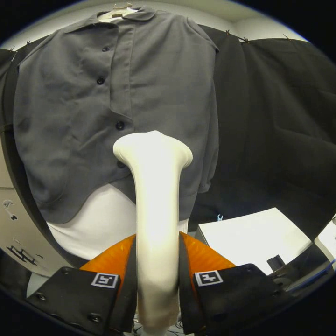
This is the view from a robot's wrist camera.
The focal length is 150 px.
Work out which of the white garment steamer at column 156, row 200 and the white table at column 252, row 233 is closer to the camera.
the white garment steamer

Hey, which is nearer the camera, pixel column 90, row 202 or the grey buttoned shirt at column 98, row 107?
the grey buttoned shirt at column 98, row 107

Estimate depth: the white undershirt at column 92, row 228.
approximately 29.8cm

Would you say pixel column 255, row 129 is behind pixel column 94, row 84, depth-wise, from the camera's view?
yes

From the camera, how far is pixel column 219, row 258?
approximately 8.6cm

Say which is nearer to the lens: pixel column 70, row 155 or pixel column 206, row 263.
pixel column 206, row 263

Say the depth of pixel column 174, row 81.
approximately 23.8cm

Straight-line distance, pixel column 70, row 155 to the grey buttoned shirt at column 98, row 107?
approximately 10.8cm

